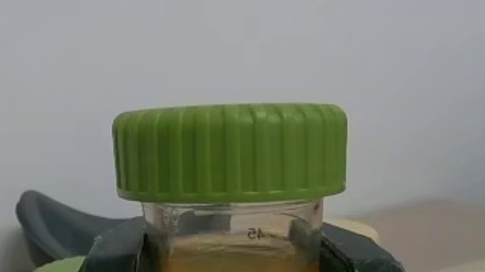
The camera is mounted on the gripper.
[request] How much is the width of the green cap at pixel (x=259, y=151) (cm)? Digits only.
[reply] 1.2
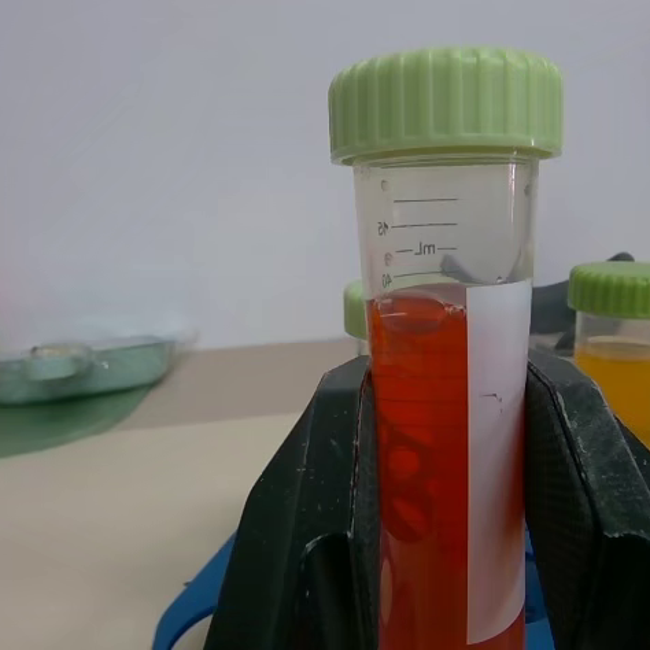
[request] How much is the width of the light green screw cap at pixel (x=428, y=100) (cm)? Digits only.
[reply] 1.2
